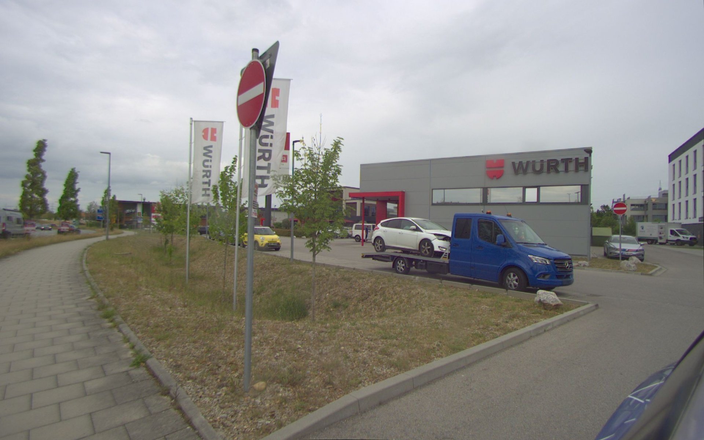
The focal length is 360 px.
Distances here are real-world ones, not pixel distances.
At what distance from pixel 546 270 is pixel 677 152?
2776 inches

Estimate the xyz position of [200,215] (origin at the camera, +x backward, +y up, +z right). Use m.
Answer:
(-21.46, 0.03, -8.68)

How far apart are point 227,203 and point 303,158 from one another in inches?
252

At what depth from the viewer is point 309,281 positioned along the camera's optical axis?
14.4 m

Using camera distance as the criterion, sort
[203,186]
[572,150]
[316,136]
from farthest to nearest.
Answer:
[572,150], [203,186], [316,136]

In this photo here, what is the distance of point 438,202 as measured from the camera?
89.9 ft

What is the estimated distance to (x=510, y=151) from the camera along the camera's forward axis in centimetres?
2473

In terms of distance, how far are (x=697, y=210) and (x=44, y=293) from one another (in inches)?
2694

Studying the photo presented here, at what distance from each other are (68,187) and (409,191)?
32.7 metres

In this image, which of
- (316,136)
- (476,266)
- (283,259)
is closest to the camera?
(316,136)

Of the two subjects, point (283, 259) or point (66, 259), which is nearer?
point (66, 259)

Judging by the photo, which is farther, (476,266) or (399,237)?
(399,237)

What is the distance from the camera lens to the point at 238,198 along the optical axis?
14.8 metres

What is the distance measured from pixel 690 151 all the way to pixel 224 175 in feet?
221

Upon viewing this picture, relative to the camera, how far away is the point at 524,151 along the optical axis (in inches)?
957

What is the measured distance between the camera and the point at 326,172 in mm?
10599

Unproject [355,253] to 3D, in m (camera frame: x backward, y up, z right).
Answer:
(-22.98, -2.28, 0.51)

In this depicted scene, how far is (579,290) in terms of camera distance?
434 inches

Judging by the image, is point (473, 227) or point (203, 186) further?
point (203, 186)

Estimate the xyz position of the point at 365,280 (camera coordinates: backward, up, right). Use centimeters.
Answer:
(-1274, -217, 62)

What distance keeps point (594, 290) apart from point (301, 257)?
1357cm

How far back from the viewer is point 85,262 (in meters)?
12.2

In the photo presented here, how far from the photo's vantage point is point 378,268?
50.5 ft
